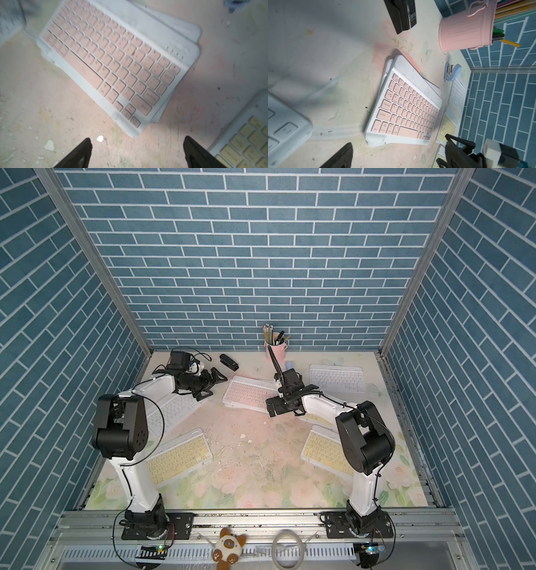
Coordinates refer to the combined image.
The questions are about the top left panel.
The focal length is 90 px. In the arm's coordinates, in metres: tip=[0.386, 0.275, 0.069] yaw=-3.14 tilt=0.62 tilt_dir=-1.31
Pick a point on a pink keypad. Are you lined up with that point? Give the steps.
Pink keypad: at (116, 58)
Going straight down, the gripper lands at: (141, 127)
Gap right in the image ≈ -0.041 m
Gap up in the image ≈ 0.102 m
Image right, in the arm's axes = (cos(yaw), sin(yaw)) = (cos(-3.14), sin(-3.14)) = (-1.000, -0.002)
Image up, in the arm's axes = (-sin(yaw), cos(yaw)) = (0.002, -1.000)
Move = gap right × image right + gap up × image up = -0.041 × (-1.000, -0.002) + 0.102 × (0.002, -1.000) = (0.041, -0.102) m
Target = tip + move = (0.386, 0.275) + (0.041, -0.102) = (0.427, 0.173) m
Length of the move = √(0.041² + (-0.102)²) = 0.110 m
Lined up (within 0.02 m)? 0.110 ≥ 0.02, so no
